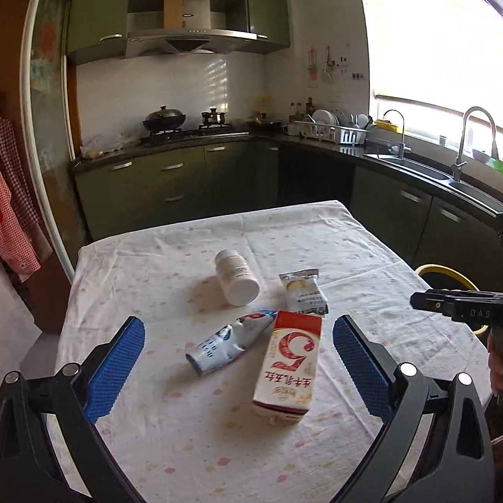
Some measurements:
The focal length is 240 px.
The carton at (284,388) appears at a camera distance of 18 centimetres.
Looking through the camera, the white patterned cloth at (187,437) is about 17 centimetres away.
The width of the white bottle at (238,283) is 4 centimetres.
